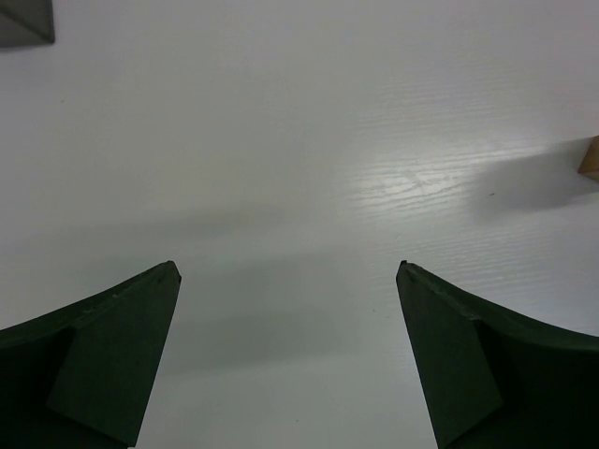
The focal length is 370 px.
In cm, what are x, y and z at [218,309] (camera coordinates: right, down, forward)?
(-6.5, 6.5, 28.1)

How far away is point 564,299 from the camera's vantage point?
0.270 metres

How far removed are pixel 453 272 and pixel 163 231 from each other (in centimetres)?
22.2

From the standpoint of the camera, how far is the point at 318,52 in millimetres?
272

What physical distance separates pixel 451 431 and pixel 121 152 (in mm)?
279

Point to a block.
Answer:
(591, 159)

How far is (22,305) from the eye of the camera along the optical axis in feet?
0.940

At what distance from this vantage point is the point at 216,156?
277 millimetres

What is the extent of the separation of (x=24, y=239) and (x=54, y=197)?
0.136 feet

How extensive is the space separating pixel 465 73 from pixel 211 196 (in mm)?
210

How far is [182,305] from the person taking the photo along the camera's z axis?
0.282 m

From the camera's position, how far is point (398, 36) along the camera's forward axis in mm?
270

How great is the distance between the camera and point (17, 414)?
0.218 feet

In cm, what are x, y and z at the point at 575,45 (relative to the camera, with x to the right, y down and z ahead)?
(19.8, -13.1, 26.5)

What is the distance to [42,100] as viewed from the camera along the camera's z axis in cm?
28.1
